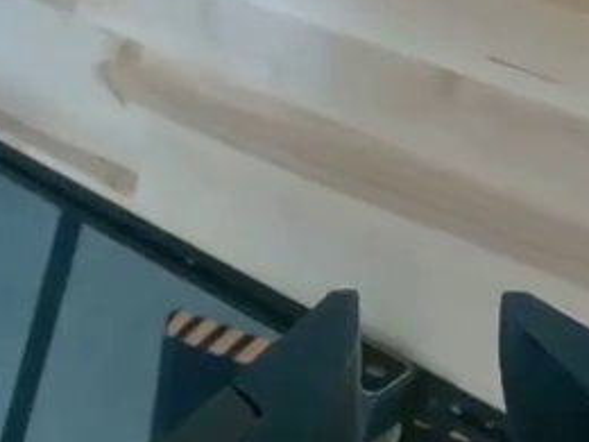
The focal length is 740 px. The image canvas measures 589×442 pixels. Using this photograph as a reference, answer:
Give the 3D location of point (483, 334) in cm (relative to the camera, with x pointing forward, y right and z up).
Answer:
(34.3, 9.0, -5.3)

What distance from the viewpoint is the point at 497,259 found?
33.8cm

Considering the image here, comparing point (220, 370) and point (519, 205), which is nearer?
point (519, 205)

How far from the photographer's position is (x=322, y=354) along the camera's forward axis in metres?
0.084

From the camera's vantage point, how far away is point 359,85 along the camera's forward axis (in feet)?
1.220

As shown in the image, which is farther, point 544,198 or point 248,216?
point 248,216

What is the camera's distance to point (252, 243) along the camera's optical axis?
1.345 ft

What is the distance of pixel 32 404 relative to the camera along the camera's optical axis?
174.3 cm

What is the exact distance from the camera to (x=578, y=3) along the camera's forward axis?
1.026 ft

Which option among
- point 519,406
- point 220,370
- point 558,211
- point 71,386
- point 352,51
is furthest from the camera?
point 71,386

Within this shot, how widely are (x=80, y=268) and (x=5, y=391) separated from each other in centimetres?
38.0

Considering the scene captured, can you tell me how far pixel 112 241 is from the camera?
0.464 metres

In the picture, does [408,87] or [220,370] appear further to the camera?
[220,370]

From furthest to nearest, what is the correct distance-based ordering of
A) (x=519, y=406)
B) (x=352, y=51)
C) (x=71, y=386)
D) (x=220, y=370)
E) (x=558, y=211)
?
(x=71, y=386)
(x=220, y=370)
(x=352, y=51)
(x=558, y=211)
(x=519, y=406)

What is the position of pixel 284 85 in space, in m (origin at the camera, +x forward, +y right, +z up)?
(0.395, -0.004, 0.073)

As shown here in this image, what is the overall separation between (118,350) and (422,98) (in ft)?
4.453

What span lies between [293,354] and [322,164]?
0.305 m

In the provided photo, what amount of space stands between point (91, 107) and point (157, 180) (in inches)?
2.71

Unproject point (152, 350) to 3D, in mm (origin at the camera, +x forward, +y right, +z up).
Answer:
(1549, -282, -261)

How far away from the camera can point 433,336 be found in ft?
1.169

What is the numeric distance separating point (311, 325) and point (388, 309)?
28.2 centimetres

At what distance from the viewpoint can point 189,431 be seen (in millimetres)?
68

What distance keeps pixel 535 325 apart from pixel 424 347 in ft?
0.907
